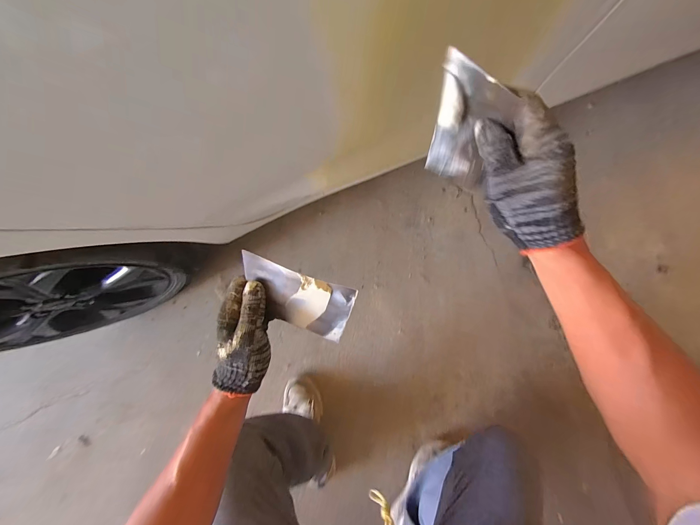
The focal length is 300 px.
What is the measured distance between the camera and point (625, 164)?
915 mm

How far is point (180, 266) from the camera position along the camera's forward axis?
0.672m

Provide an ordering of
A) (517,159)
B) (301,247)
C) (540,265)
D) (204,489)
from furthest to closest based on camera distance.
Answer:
(301,247) → (204,489) → (540,265) → (517,159)

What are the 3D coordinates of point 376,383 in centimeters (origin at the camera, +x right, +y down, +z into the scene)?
(7.5, 34.7, 84.9)

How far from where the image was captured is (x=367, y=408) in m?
0.831

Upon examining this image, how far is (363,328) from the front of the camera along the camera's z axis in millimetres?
875

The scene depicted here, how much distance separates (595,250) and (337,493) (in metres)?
1.048

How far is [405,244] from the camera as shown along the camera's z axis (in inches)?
37.12

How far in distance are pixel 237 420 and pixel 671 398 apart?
1.282 ft

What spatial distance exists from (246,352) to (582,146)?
1.179 meters

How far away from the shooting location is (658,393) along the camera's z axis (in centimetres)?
22.7

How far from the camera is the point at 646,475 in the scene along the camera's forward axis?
252 mm

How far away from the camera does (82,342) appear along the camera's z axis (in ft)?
2.356

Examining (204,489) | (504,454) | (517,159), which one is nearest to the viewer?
(517,159)

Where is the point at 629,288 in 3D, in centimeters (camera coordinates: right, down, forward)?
(87.9, 8.0, 93.2)

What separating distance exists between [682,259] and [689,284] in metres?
0.106

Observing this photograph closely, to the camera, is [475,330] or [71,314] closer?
[71,314]

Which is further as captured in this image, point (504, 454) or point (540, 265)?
point (504, 454)

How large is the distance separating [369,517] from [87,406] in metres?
0.735

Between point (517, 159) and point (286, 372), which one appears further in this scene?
point (286, 372)

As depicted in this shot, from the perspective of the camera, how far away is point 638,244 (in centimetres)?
90.4

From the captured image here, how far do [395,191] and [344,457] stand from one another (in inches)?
30.60

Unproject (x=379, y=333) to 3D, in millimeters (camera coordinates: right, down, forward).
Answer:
(88, 208, 877)
